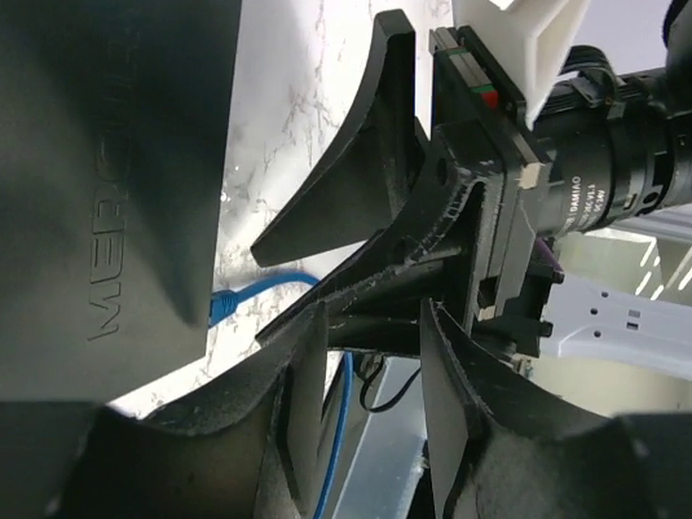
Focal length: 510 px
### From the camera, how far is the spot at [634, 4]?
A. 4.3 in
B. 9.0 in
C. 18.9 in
C.

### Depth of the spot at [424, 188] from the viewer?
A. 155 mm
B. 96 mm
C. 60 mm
A.

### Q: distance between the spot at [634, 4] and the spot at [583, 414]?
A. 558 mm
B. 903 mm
A.

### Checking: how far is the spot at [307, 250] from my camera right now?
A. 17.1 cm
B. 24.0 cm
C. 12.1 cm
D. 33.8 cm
B.

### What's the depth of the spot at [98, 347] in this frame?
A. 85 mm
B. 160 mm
B.

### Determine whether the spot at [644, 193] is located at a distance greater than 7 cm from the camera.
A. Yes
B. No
A.

